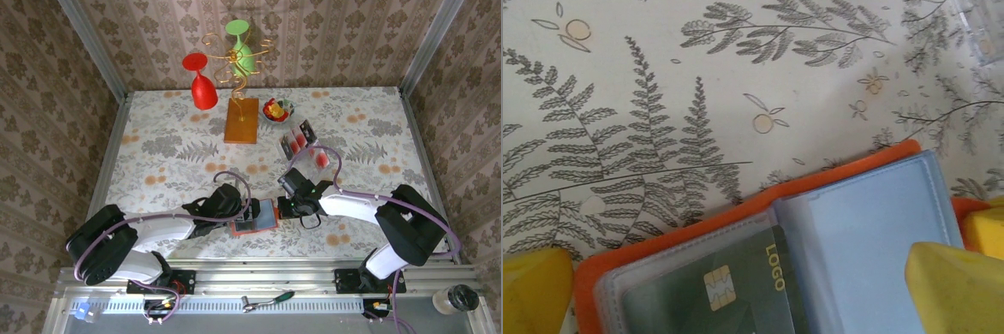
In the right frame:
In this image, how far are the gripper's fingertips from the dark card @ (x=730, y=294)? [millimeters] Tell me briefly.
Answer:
From the fingertips, the distance to the dark card @ (x=730, y=294) comes to 13 millimeters.
